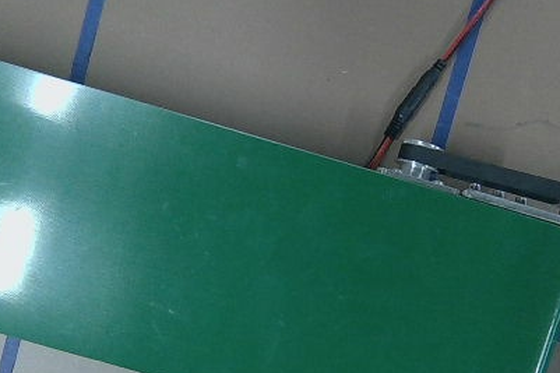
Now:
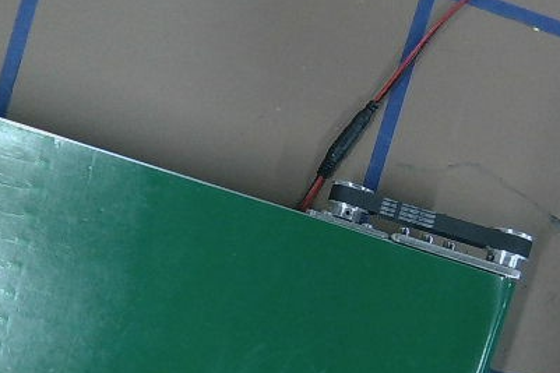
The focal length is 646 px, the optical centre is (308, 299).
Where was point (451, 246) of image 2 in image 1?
[524, 201]
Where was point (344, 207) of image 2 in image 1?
[413, 165]
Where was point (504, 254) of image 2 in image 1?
out of view
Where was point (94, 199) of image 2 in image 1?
[171, 161]
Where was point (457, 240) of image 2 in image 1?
[529, 196]
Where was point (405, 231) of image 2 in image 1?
[476, 187]
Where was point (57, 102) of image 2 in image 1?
[131, 72]
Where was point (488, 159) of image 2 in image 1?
[558, 116]
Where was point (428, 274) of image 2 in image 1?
[499, 229]
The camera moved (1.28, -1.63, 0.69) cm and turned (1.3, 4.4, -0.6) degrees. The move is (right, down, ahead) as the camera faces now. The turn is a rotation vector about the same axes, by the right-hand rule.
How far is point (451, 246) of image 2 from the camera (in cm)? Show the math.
In image 1: (524, 201)
Lens distortion: small
With the camera's turn undone = (524, 201) rotated by (-1.3, -4.4, 0.6) degrees = (470, 220)
Shift in y = 220 - 246 = -26 px
Pixels from centre = 220 - 299 = -79 px
Depth = (focal length · move down - pixels from centre · move ahead) / shift = (646 · (-1.63) - (-79) · 0.69) / (-26) = (-1052.98 - (-54.51)) / (-26) = -998.47 / (-26) = 38.4 cm
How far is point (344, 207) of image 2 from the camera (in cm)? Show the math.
In image 1: (413, 165)
Lens distortion: small
With the camera's turn undone = (413, 165) rotated by (-1.3, -4.4, 0.6) degrees = (364, 182)
Shift in y = 182 - 207 = -25 px
Pixels from centre = 182 - 299 = -117 px
Depth = (focal length · move down - pixels from centre · move ahead) / shift = (646 · (-1.63) - (-117) · 0.69) / (-25) = (-1052.98 - (-80.73)) / (-25) = -972.25 / (-25) = 38.9 cm
